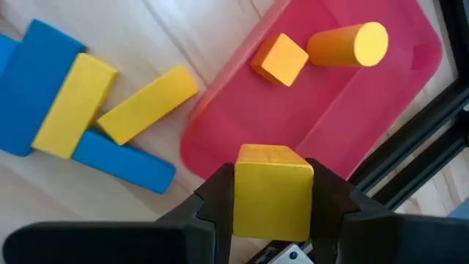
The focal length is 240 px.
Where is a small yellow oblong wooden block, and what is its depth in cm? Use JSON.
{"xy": [165, 94], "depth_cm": 18.1}
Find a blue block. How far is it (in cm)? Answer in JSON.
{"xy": [121, 160], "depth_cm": 18.6}
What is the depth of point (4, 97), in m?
0.154
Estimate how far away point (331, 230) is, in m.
0.066
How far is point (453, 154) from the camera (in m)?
0.297
